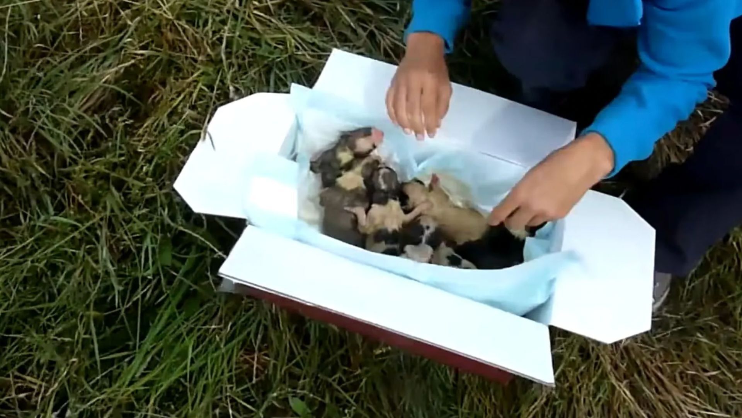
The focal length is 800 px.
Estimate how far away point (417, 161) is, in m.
0.732
